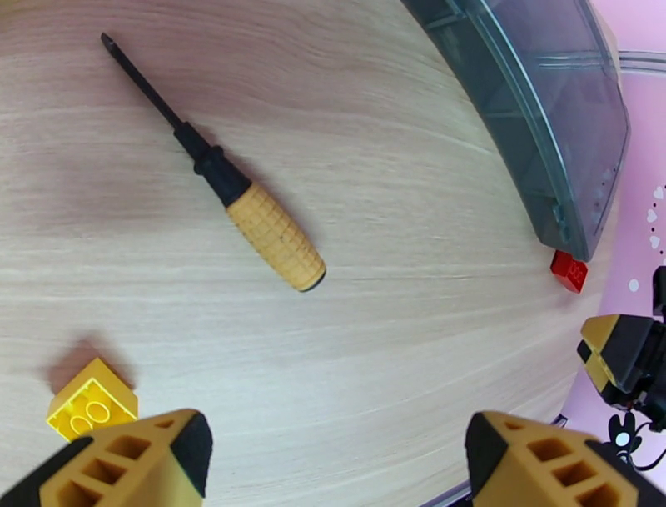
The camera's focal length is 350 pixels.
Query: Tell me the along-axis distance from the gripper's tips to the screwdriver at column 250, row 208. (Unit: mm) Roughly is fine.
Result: about 79 millimetres
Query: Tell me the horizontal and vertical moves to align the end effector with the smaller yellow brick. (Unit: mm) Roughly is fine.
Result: left by 121 millimetres, then down by 36 millimetres
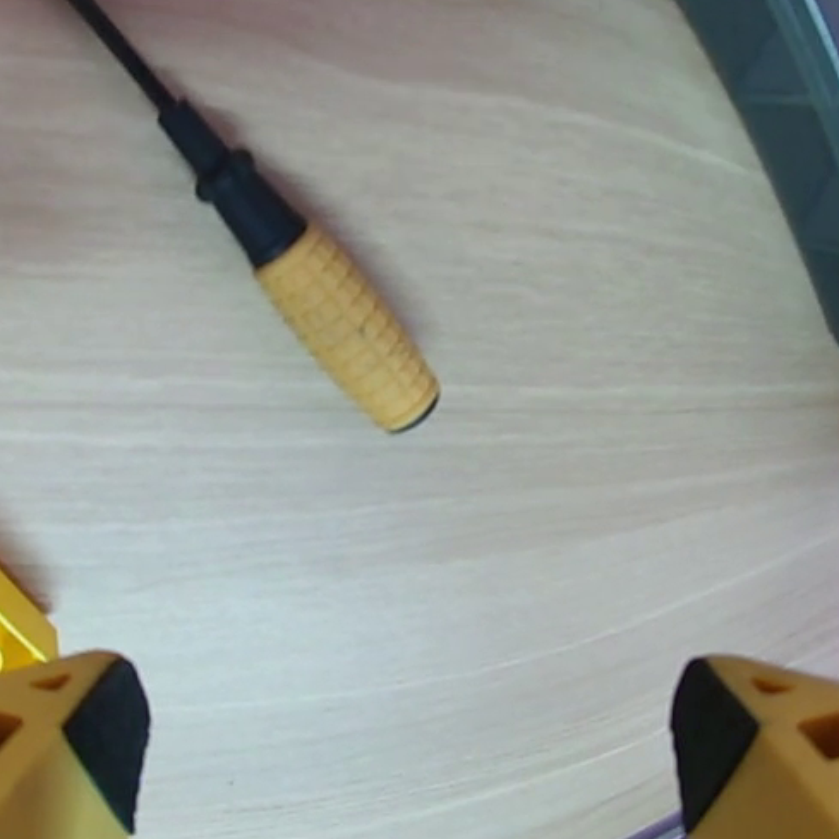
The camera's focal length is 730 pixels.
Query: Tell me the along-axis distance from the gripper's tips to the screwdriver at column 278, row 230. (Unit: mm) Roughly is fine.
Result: about 92 millimetres
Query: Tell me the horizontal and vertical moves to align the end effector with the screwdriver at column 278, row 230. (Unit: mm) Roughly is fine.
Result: left by 29 millimetres, then up by 35 millimetres
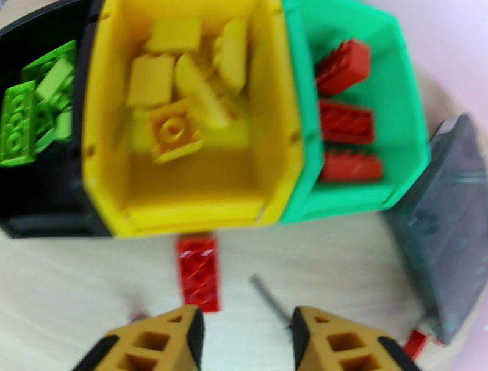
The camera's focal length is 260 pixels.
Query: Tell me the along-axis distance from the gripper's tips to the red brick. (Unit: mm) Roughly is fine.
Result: about 80 millimetres
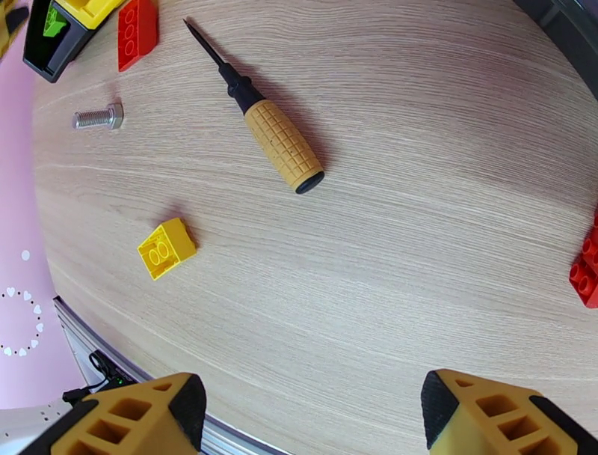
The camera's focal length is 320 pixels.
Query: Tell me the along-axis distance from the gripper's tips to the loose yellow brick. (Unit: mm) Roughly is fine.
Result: about 139 millimetres
